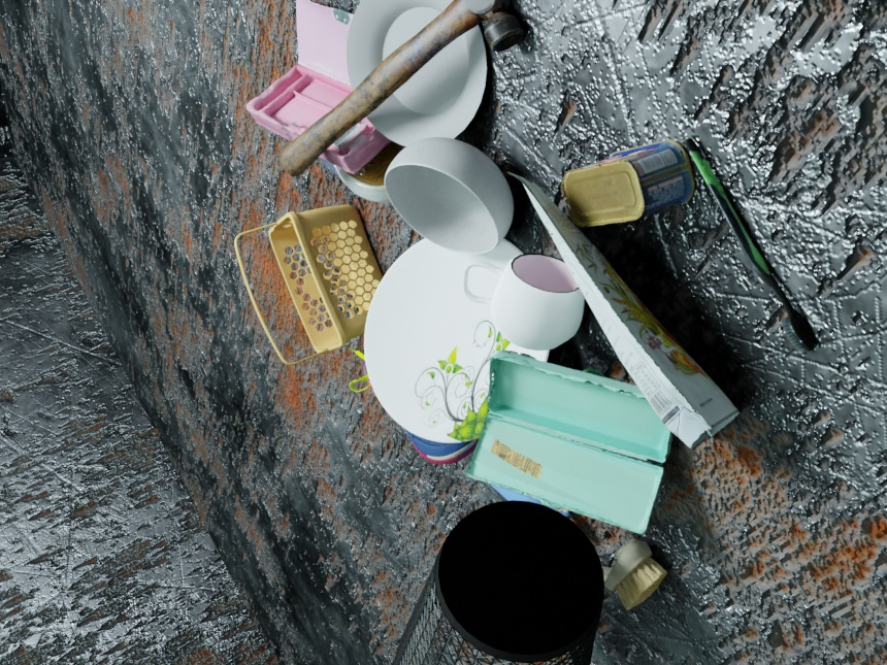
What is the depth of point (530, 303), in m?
0.877
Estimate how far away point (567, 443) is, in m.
0.874
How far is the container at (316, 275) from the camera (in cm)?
125.4
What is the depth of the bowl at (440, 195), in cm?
96.1
